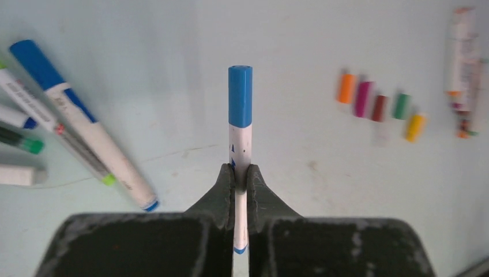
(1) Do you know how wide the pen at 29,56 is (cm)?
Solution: about 1.4 cm
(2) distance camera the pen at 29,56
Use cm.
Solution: about 15.6 cm
